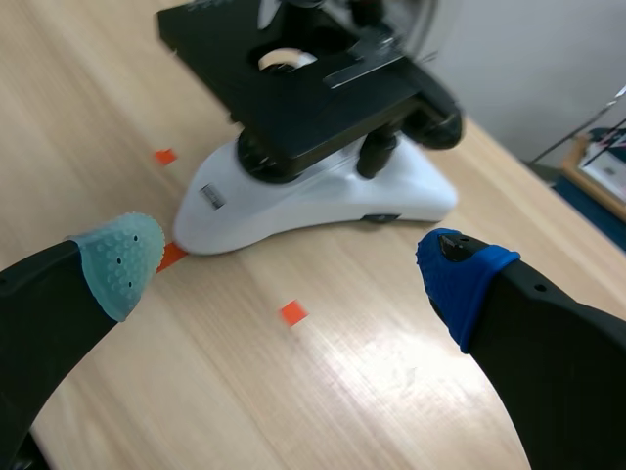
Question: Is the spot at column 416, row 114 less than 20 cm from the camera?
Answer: No.

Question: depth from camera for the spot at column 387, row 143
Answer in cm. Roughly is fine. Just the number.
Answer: 31

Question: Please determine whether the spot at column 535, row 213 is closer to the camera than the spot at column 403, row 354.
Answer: No.

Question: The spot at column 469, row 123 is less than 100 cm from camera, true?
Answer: Yes.

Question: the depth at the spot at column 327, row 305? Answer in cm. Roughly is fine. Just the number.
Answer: 37

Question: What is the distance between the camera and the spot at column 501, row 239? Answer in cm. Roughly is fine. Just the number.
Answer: 46

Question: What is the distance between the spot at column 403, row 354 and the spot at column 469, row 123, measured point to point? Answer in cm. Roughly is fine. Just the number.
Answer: 36

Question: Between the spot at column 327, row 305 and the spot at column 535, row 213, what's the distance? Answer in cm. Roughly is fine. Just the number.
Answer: 32

